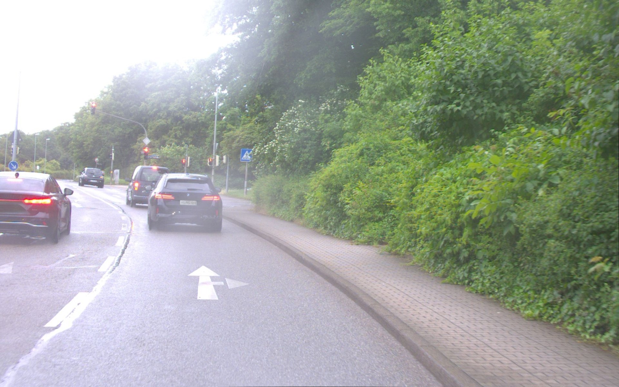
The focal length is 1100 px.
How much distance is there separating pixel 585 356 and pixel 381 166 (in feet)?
55.4

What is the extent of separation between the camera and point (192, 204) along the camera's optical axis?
27.8 meters

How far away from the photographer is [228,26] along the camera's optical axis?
4479cm

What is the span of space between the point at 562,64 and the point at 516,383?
7.60 m

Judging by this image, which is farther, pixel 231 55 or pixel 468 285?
pixel 231 55

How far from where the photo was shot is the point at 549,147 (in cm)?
1310

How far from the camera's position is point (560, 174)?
12528 mm

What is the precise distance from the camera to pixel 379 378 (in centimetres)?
833

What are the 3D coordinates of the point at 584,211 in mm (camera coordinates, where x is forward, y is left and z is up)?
(10347, -2597, -199)

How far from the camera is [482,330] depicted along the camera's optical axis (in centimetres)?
1028

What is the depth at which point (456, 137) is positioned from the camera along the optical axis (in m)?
16.8

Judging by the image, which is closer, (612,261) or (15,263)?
(612,261)

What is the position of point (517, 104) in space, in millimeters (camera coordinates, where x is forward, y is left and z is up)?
(15312, -2913, 1167)

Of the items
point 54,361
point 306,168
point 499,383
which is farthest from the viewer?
point 306,168

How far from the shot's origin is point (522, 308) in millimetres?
12052

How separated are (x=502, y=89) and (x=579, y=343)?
621cm

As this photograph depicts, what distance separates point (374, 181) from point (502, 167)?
39.8 feet

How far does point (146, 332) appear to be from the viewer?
34.8ft

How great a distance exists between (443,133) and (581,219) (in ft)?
24.1

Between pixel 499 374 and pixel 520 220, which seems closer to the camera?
pixel 499 374

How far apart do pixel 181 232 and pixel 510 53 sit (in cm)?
1254

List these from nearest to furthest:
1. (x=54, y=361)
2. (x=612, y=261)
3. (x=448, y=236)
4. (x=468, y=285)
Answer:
(x=54, y=361) < (x=612, y=261) < (x=468, y=285) < (x=448, y=236)

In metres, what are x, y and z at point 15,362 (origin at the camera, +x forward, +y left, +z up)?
(8.87, 2.34, -1.38)
